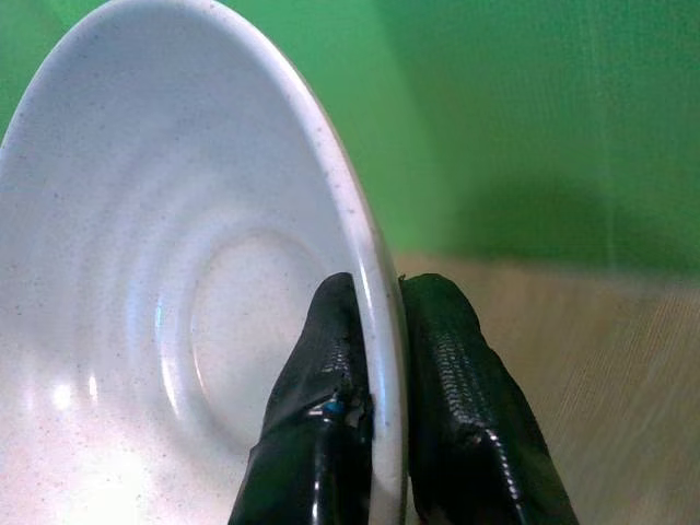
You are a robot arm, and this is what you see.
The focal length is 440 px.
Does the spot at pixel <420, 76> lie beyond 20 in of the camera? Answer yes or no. No
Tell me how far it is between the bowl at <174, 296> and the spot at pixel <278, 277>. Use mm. About 43 mm
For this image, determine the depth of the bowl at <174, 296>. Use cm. About 15.0 cm
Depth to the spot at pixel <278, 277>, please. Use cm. About 13.2 cm
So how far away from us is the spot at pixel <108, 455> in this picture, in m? About 0.151 m
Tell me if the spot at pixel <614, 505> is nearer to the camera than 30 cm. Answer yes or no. Yes
